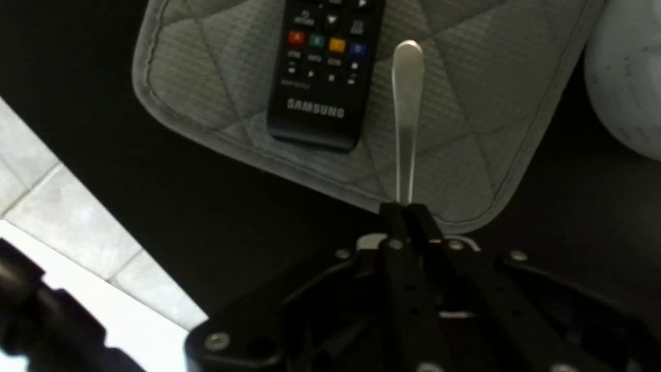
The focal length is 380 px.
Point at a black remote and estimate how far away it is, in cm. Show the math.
Position in the image: (331, 27)
Opposite edges: (276, 62), (371, 77)
Span in pixels = √((371 - 276)² + (77 - 62)²) = 96 px
True span ≈ 4.3 cm
Depth = focal length × true span / span in pixels = 380 × 4.3 / 96 = 17.0 cm
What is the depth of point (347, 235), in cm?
20.7
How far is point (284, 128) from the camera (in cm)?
17.4
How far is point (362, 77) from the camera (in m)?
0.168
